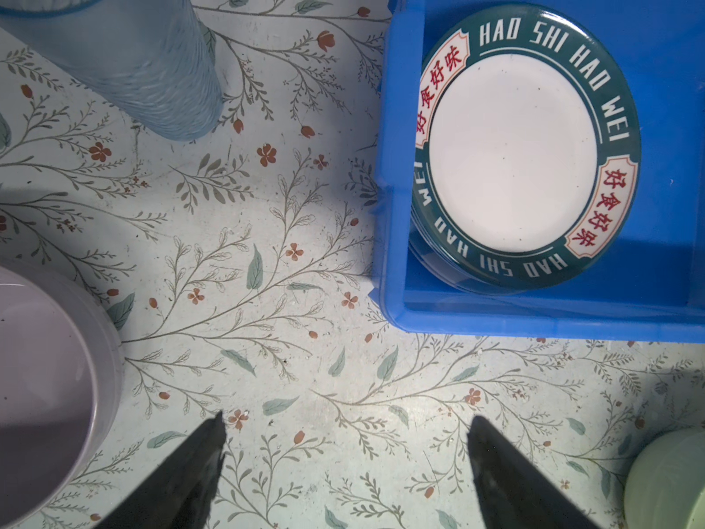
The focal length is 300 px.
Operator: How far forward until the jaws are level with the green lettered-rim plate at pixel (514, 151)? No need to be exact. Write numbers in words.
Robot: One hundred ninety-two millimetres
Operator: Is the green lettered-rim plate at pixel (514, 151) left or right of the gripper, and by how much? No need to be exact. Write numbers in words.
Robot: One hundred forty-three millimetres to the right
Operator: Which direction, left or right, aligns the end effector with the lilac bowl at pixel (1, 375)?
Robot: Left
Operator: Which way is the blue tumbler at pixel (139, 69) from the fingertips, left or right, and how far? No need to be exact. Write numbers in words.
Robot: Ninety-six millimetres to the left
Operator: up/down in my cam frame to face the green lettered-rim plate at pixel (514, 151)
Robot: Up
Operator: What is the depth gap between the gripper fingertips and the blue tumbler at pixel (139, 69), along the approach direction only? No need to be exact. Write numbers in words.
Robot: One hundred eight millimetres
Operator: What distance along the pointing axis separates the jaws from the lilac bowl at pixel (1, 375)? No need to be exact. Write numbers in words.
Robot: One hundred eight millimetres
